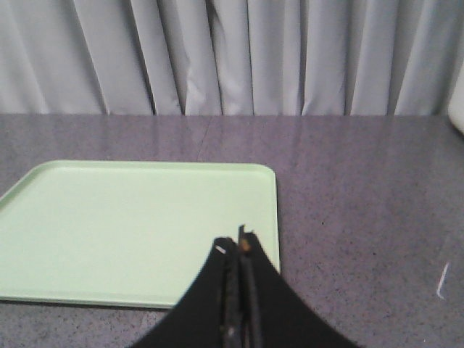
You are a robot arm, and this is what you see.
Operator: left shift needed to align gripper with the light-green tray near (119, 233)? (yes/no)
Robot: yes
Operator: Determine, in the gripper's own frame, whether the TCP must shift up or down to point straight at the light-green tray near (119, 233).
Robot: down
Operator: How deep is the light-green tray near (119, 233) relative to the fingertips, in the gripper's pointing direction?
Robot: 27.7 cm
